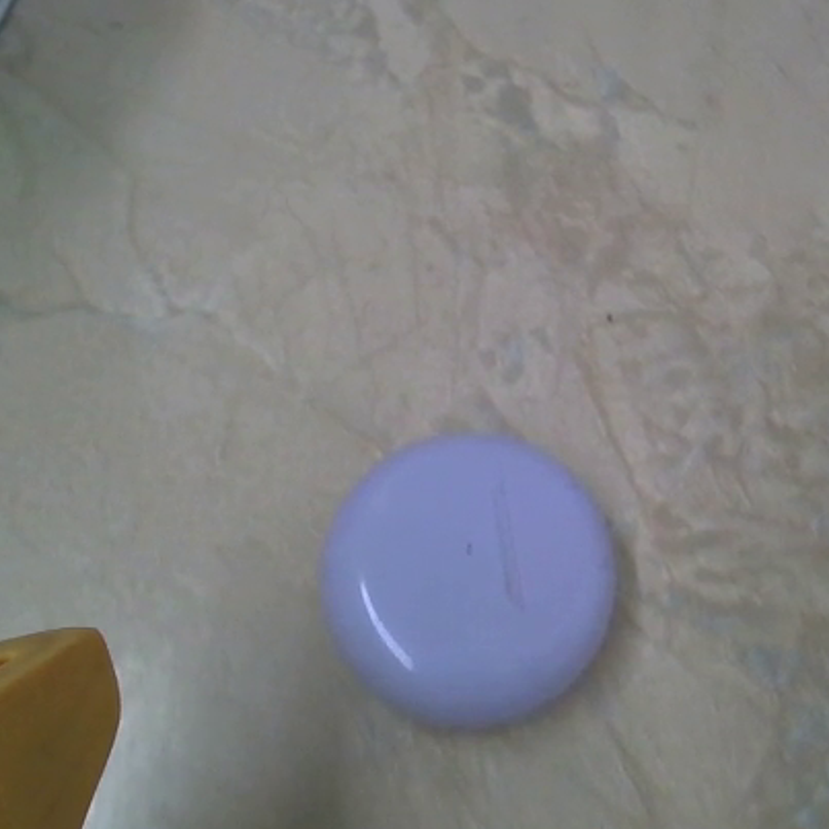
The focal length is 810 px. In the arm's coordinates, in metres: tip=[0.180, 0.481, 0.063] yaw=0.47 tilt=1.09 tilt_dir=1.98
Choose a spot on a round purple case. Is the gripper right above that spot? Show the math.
Round purple case: at (467, 579)
Spot straight below the gripper: (486, 749)
Offset right in the picture ~ -0.005 m
Offset up in the picture ~ 0.021 m
Picture right, in the arm's axes = (cos(yaw), sin(yaw)) = (cos(0.47), sin(0.47)) = (0.892, 0.453)
Picture up, in the arm's axes = (-sin(yaw), cos(yaw)) = (-0.453, 0.892)
Move = offset right * picture right + offset up * picture up = -0.005 * (0.892, 0.453) + 0.021 * (-0.453, 0.892) = (-0.014, 0.016) m
New position = tip + move = (0.180, 0.481) + (-0.014, 0.016) = (0.166, 0.497) m
Distance to move = sqrt((-0.014)**2 + 0.016**2) = 0.021 m
Lined up (within 0.02 m)? 0.021 >= 0.02, so no
